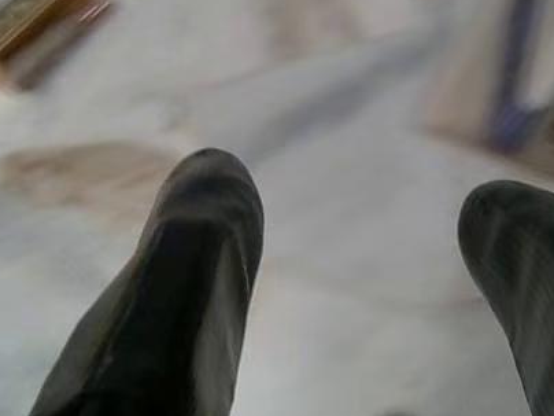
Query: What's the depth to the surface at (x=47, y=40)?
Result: Somewhere near 77.7 cm.
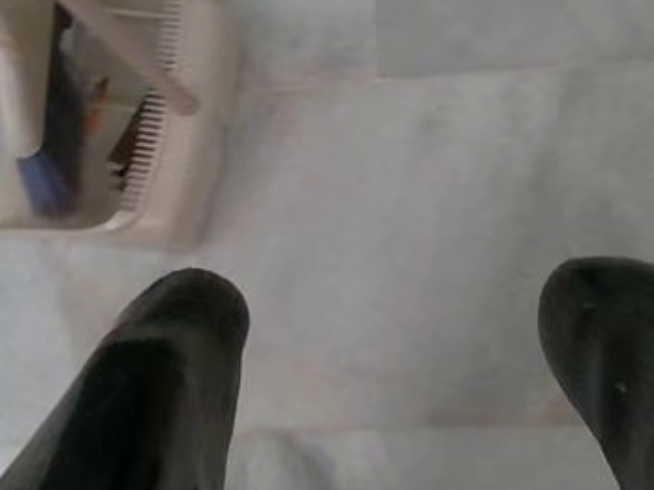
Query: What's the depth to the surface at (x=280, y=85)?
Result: Somewhere near 79.2 cm.
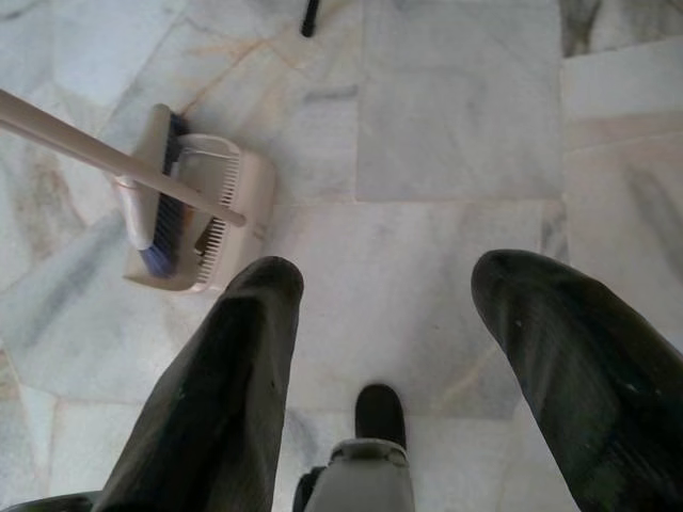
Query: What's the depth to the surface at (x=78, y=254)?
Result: Somewhere near 83.2 cm.
